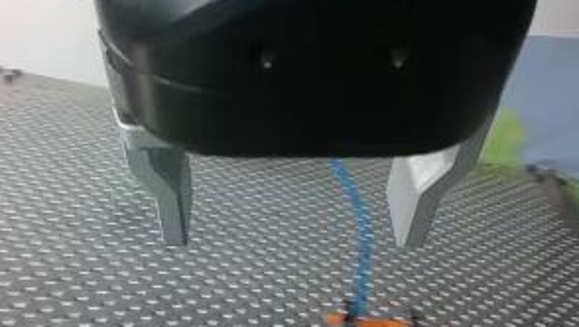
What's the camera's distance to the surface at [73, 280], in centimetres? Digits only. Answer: 45.9
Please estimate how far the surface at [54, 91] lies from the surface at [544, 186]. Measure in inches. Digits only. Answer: 26.6
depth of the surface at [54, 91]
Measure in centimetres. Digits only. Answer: 81.1
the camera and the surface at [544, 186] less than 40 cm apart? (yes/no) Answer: No.
